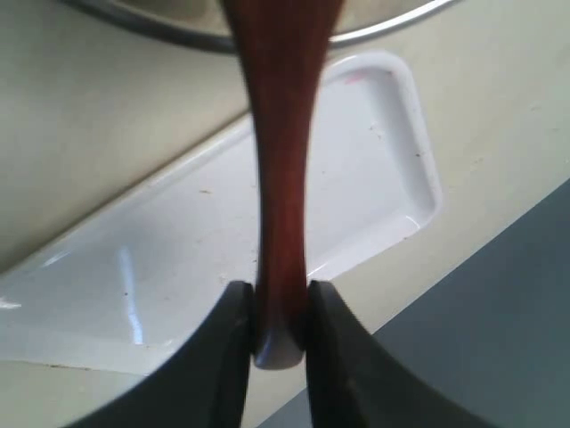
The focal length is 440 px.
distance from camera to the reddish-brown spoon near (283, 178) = 90 mm
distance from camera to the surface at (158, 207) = 202 mm
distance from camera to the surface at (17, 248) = 193 mm
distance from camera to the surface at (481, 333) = 455 mm
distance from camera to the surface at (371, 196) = 267 mm
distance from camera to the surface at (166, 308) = 284 mm
